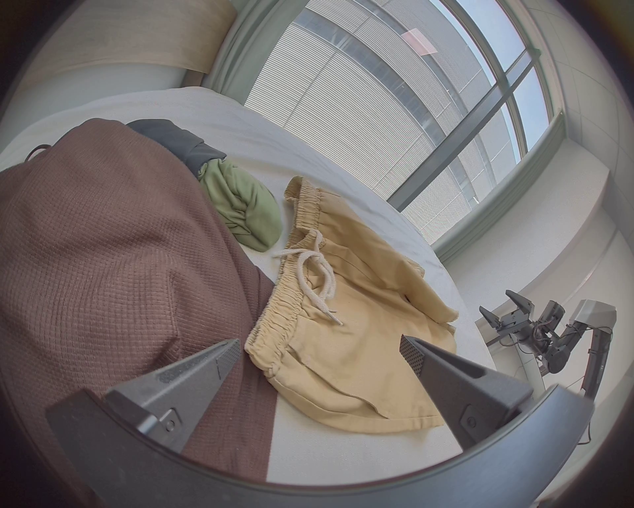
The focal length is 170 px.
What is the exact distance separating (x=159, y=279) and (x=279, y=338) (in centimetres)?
9.1

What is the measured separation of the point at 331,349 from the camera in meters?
0.148

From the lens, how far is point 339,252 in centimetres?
23.3

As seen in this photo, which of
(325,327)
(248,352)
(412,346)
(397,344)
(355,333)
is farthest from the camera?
(397,344)

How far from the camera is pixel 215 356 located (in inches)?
2.53

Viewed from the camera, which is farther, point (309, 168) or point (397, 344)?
point (309, 168)

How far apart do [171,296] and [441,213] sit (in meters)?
2.191

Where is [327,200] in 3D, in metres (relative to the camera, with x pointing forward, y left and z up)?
(0.228, -0.015, 0.073)

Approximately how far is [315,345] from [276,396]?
0.176 ft

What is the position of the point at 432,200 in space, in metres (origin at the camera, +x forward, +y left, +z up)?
(1.476, -1.163, 0.541)

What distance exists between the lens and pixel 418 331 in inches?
9.92

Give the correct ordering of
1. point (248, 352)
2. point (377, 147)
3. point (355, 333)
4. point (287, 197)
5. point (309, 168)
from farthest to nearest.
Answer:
point (377, 147) → point (309, 168) → point (287, 197) → point (355, 333) → point (248, 352)

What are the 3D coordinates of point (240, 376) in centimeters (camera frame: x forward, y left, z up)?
(9.0, 4.9, -7.8)

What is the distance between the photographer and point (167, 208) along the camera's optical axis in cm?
9.9

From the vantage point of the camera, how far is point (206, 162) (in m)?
0.156

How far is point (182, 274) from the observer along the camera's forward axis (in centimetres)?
9.0

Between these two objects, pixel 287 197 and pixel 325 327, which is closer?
pixel 325 327

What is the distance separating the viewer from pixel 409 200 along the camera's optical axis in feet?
4.233

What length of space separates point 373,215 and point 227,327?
24.38 inches

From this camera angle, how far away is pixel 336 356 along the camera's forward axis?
0.477 feet

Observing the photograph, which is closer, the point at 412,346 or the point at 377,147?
the point at 412,346

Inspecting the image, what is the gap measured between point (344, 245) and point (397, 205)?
52.86 inches

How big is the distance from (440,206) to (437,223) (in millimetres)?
193
